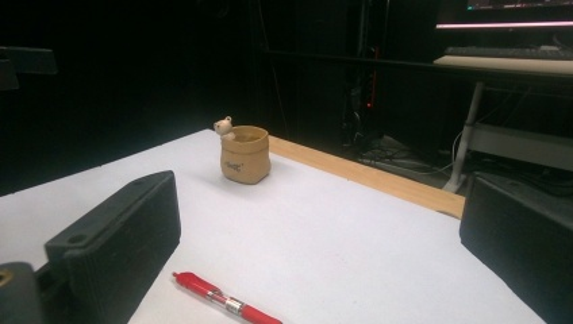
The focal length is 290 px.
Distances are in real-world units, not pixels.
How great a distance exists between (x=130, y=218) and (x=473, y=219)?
3.47 inches

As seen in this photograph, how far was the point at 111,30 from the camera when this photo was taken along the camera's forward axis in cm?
94.8

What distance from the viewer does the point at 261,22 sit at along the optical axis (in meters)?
1.447

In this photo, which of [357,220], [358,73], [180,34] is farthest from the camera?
[358,73]

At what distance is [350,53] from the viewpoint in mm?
2069

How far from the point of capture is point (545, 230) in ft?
0.199

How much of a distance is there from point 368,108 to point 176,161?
6.005ft

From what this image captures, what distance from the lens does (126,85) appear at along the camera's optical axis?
1.029 meters

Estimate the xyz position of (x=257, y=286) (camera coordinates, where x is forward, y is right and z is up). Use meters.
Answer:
(0.304, -0.031, -0.130)

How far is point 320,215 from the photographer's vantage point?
0.411m

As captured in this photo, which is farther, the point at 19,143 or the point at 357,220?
the point at 19,143

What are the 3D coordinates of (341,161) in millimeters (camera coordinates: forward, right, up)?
(595, 110, 1)

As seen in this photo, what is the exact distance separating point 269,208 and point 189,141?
33.1cm

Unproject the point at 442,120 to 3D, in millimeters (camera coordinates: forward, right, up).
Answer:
(1664, 886, 234)

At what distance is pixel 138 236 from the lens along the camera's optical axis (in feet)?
0.230

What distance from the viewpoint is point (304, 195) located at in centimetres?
45.6

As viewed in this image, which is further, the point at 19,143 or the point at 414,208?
the point at 19,143

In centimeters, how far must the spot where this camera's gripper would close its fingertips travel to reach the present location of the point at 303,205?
32.5

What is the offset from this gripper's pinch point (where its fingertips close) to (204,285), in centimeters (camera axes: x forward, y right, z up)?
(18.2, -9.2, -11.8)

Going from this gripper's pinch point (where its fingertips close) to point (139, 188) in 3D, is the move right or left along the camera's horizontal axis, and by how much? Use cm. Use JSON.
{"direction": "left", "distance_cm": 4.8}

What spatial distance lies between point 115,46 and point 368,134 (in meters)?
1.701

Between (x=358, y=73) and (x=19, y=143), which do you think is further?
(x=358, y=73)

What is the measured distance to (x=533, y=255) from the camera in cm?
6.3

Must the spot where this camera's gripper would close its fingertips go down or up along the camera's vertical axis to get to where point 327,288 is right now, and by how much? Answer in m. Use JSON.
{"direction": "down", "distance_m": 0.123}

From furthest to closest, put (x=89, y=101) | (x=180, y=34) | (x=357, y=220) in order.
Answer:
(x=180, y=34)
(x=89, y=101)
(x=357, y=220)

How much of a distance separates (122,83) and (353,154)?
145.0 cm

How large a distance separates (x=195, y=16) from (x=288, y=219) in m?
1.109
